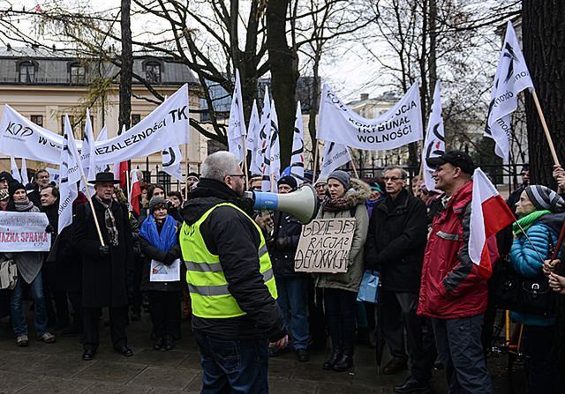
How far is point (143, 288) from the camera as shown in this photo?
6.76m

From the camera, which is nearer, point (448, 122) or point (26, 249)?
point (26, 249)

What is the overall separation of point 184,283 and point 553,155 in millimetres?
4418

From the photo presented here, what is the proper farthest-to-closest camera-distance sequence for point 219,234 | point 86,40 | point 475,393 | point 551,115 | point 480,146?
1. point 480,146
2. point 86,40
3. point 551,115
4. point 475,393
5. point 219,234

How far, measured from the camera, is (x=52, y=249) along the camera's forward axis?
7.01 m

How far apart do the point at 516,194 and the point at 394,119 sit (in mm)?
1768

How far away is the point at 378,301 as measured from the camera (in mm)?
5730

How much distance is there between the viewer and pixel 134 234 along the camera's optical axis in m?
7.77

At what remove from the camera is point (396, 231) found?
5.54 metres

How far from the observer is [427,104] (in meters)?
18.9

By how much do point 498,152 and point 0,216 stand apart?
5804 mm

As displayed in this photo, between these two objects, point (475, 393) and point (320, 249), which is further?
point (320, 249)

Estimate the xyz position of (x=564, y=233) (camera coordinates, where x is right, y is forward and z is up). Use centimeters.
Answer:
(194, 389, -25)

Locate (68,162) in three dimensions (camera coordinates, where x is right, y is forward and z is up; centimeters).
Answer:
(-254, 670, 41)

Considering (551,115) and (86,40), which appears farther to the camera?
(86,40)

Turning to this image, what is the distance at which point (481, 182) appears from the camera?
4.01 meters

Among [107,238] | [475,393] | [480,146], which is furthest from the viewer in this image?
[480,146]

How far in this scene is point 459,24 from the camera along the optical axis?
9.37 metres

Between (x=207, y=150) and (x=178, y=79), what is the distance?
6.11 m

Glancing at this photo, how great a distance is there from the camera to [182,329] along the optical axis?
7676mm

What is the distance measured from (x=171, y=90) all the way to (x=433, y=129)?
3424cm

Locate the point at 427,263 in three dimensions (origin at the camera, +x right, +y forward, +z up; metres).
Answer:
(1.16, 4.53, -0.54)

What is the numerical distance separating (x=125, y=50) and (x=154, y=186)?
137 inches
